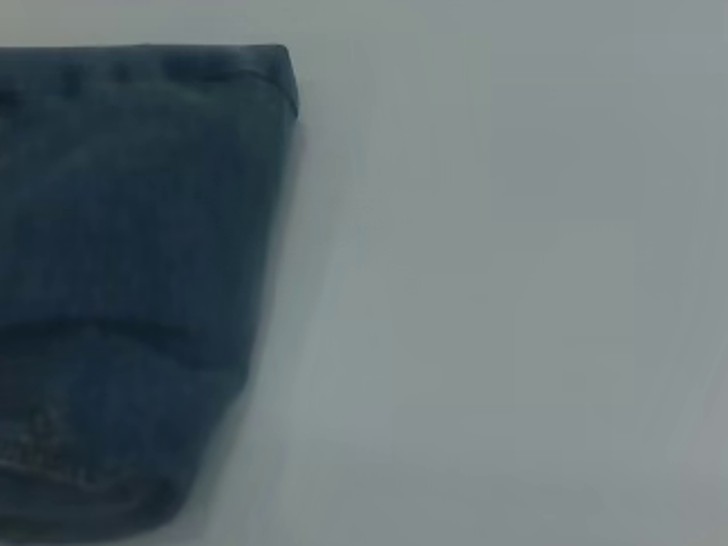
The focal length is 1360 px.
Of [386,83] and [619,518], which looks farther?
[386,83]

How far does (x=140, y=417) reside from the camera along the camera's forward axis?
497 millimetres

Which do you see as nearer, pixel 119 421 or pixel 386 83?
pixel 119 421

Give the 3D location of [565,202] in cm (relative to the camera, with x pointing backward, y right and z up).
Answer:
(-59.6, 8.8, 3.1)

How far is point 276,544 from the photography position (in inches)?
19.45

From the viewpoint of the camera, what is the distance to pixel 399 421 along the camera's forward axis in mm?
526

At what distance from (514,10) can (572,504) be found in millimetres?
281

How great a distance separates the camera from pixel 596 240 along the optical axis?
581mm

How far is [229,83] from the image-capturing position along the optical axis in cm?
61.6

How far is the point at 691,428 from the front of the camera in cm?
52.0

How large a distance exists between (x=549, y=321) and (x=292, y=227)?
0.394 ft

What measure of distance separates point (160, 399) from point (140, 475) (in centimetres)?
3.1

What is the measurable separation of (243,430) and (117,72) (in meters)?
0.184

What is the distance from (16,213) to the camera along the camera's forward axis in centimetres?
54.3

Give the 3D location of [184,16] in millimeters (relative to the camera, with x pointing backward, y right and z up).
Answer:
(-684, -90, 129)

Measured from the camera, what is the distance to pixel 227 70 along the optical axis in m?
0.622

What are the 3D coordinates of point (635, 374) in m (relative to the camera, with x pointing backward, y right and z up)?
(-0.536, 0.106, -0.040)

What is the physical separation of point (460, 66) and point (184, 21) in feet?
0.461

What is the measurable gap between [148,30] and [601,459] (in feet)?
1.049

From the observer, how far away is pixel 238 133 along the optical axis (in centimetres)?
59.3
